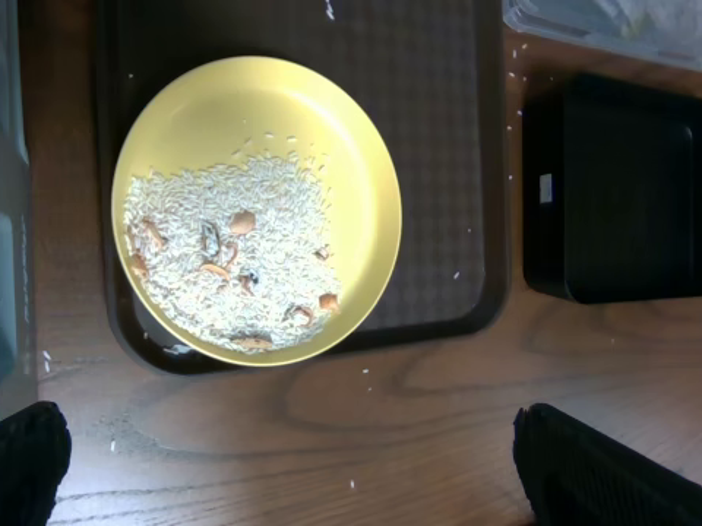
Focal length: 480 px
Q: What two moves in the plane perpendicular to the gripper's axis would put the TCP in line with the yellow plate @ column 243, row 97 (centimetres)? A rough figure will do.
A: Left by 3 cm, then up by 4 cm
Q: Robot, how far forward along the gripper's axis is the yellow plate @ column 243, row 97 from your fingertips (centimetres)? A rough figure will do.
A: Around 24 cm
